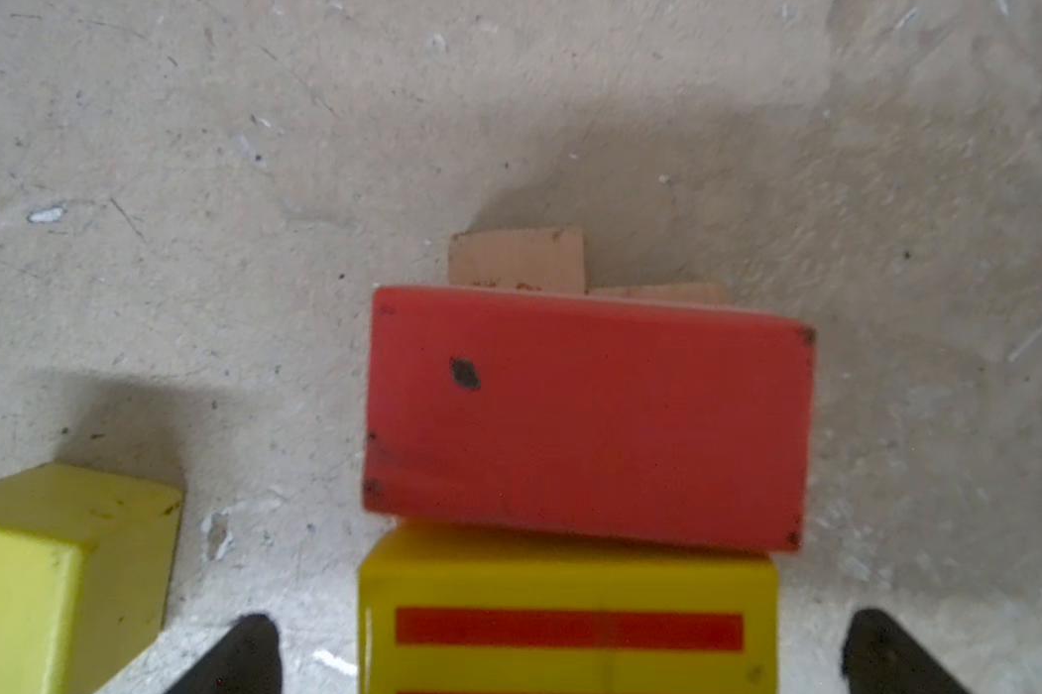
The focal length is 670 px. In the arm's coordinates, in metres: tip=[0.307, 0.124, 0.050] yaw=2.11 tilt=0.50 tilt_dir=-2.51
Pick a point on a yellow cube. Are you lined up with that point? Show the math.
Yellow cube: at (35, 584)
Going straight down, the gripper lands at: (550, 657)
Offset right in the picture ≈ -0.086 m
Offset up in the picture ≈ 0.004 m
Picture right, in the arm's axes = (cos(yaw), sin(yaw)) = (cos(2.11), sin(2.11)) = (-0.513, 0.858)
Picture up, in the arm's axes = (-sin(yaw), cos(yaw)) = (-0.858, -0.513)
Move = offset right × picture right + offset up × picture up = -0.086 × (-0.513, 0.858) + 0.004 × (-0.858, -0.513) = (0.041, -0.076) m
Target = tip + move = (0.307, 0.124) + (0.041, -0.076) = (0.348, 0.048) m
Distance to move = √(0.041² + (-0.076)²) = 0.086 m
Lined up (within 0.02 m)? 0.086 ≥ 0.02, so no
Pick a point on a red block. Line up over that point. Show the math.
Red block: at (556, 414)
Going straight down, the gripper lands at: (550, 657)
Offset right in the picture ≈ 0.001 m
Offset up in the picture ≈ 0.033 m
Picture right, in the arm's axes = (cos(yaw), sin(yaw)) = (cos(2.11), sin(2.11)) = (-0.513, 0.858)
Picture up, in the arm's axes = (-sin(yaw), cos(yaw)) = (-0.858, -0.513)
Move = offset right × picture right + offset up × picture up = 0.001 × (-0.513, 0.858) + 0.033 × (-0.858, -0.513) = (-0.029, -0.016) m
Target = tip + move = (0.307, 0.124) + (-0.029, -0.016) = (0.278, 0.108) m
Distance to move = √((-0.029)² + (-0.016)²) = 0.033 m
Lined up before the move (within 0.02 m)? 0.033 ≥ 0.02, so no
